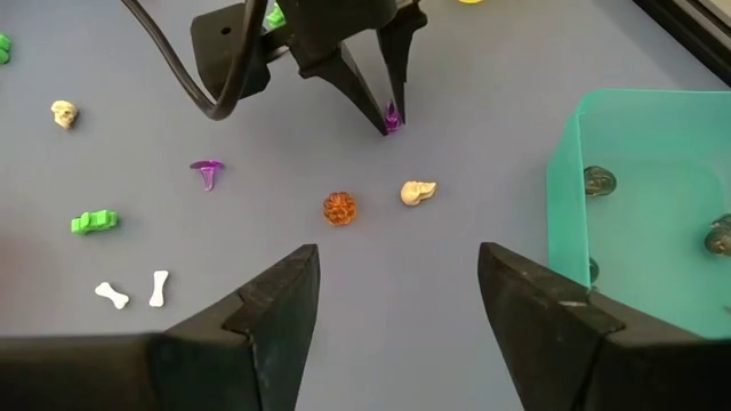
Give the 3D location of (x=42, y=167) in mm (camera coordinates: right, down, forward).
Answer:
(-267, -30, 307)

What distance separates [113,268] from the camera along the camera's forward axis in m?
0.273

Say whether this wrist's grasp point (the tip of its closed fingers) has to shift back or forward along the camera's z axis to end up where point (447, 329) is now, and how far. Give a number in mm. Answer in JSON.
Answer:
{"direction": "forward", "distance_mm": 126}

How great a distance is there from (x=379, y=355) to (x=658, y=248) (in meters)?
0.190

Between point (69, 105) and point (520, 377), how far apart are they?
1.259ft

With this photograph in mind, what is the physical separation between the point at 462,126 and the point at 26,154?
360mm

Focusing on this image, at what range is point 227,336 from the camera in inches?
2.33

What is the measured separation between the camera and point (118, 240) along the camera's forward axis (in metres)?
0.279

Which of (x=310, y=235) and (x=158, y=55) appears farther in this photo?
(x=158, y=55)

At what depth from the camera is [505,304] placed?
0.295 feet

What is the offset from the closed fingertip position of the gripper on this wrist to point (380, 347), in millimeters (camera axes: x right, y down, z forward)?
(0, 73, 127)

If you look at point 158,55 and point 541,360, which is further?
point 158,55

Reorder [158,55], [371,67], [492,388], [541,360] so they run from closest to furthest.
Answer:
[541,360]
[492,388]
[371,67]
[158,55]

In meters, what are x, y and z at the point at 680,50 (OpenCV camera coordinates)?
(0.236, -0.114, 0.275)

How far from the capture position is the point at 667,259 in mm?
232

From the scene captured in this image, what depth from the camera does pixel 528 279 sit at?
8.0cm

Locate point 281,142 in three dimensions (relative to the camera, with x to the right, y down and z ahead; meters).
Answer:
(-0.064, -0.048, 0.289)

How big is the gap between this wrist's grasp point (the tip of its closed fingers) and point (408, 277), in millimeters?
143

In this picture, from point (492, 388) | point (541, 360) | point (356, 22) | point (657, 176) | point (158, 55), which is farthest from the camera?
point (158, 55)

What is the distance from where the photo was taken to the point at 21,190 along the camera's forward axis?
30.2cm

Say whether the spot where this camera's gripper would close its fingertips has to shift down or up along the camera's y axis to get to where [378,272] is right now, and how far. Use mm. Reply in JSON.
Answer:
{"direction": "down", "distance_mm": 28}

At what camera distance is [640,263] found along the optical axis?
0.233m

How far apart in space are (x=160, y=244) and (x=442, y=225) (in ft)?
0.676

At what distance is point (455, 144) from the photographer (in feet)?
0.894

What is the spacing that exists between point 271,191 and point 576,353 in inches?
9.45

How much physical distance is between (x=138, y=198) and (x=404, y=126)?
8.39 inches

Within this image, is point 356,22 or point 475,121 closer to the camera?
point 356,22
